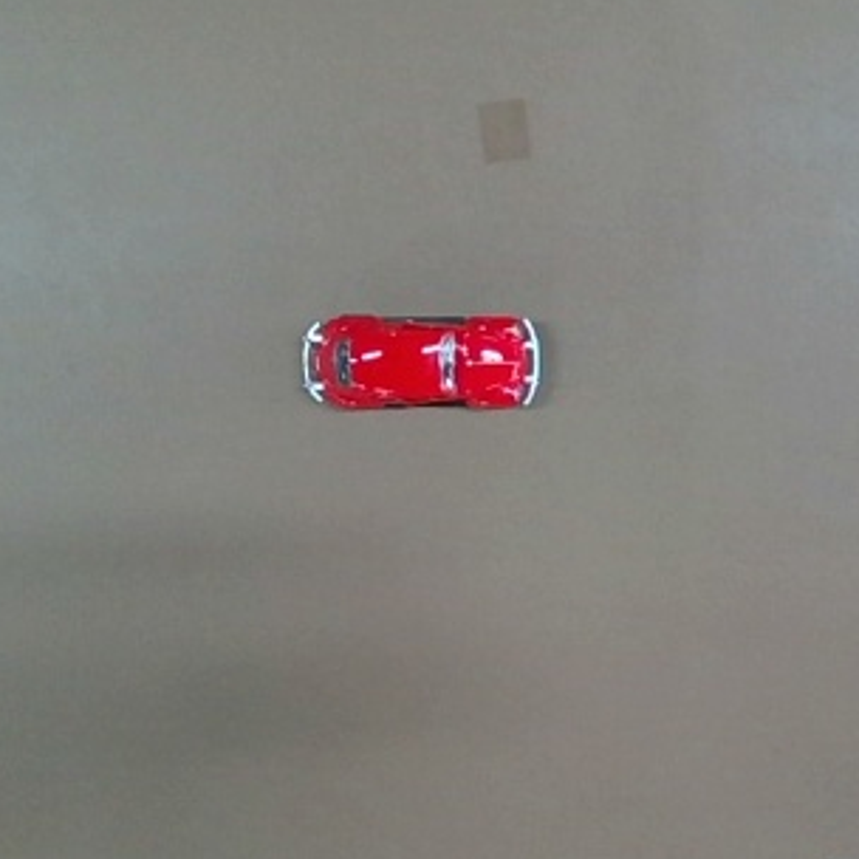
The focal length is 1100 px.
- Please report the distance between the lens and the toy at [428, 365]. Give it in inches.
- Approx. 21 inches
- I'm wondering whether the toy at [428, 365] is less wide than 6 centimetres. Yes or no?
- Yes
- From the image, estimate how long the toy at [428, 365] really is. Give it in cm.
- Approx. 12 centimetres
